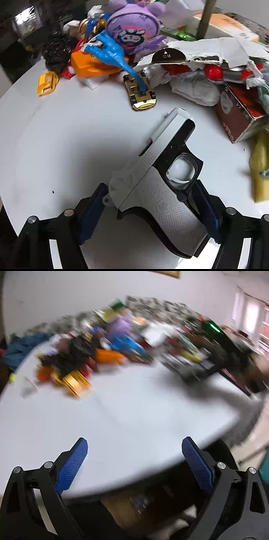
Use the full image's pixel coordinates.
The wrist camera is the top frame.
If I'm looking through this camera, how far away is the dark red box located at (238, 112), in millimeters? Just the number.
127

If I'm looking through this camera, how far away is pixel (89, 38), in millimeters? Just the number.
188

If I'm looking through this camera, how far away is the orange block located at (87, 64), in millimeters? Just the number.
191

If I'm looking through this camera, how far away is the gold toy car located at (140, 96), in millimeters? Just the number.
189

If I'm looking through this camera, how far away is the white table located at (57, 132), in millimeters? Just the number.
197

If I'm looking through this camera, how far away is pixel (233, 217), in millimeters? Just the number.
57

